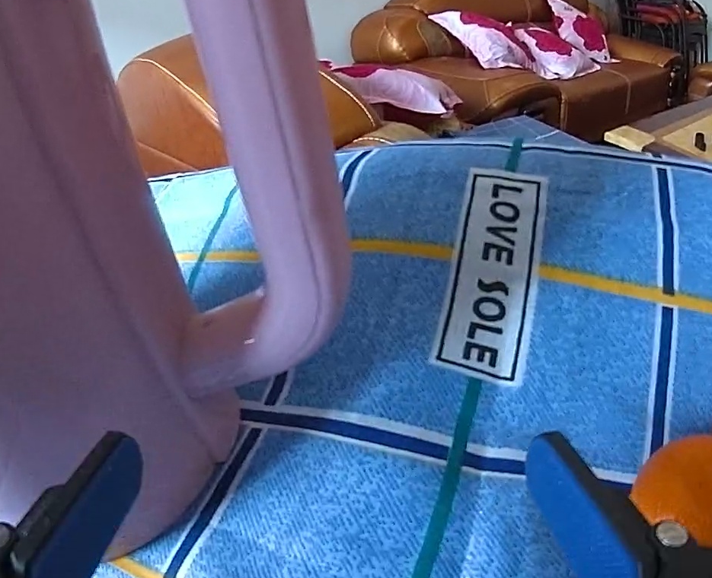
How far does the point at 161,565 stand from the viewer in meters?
0.129

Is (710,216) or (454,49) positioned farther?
(454,49)

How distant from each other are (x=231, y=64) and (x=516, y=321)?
5.46 inches

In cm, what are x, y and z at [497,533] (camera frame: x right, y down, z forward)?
(4.5, 7.5, 12.6)

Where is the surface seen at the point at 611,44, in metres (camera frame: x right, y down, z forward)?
(1.682, -1.601, 2.408)

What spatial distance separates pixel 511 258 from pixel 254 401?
0.120 metres

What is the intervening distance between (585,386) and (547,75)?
6.872 ft

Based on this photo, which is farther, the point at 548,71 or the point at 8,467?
the point at 548,71

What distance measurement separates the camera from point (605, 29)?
2585 millimetres

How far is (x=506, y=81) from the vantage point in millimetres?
1599

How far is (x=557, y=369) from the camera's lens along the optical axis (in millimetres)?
161

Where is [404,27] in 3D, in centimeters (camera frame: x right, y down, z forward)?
(23.5, -119.4, 188.6)

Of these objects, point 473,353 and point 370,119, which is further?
point 370,119

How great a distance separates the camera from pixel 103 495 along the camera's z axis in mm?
80

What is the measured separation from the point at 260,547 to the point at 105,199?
11.6 cm

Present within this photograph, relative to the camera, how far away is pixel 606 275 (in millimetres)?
172

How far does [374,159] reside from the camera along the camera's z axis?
0.747 feet

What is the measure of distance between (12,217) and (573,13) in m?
3.044

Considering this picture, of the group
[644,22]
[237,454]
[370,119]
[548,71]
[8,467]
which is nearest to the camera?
[8,467]

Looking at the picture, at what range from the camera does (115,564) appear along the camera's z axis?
0.424ft

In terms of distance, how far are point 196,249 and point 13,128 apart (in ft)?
0.576

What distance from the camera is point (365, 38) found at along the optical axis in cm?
200.0

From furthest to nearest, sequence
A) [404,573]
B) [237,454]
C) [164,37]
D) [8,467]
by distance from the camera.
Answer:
[164,37], [237,454], [404,573], [8,467]
